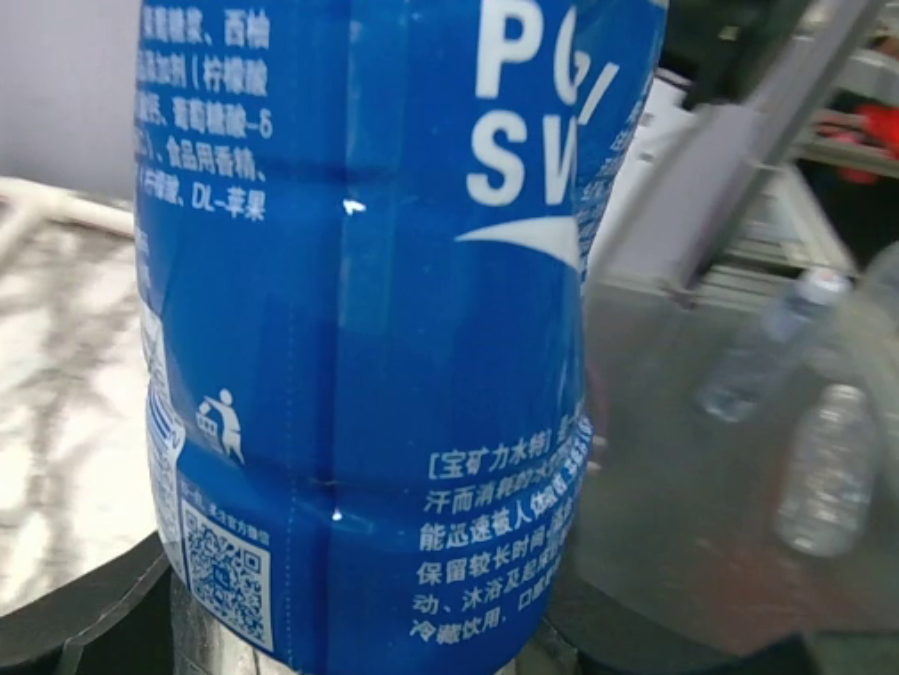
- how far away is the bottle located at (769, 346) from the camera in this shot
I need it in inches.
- Roughly 26.3 inches.
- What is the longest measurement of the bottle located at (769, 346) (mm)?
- Around 180 millimetres long.
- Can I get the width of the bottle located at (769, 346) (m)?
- About 0.061 metres across.
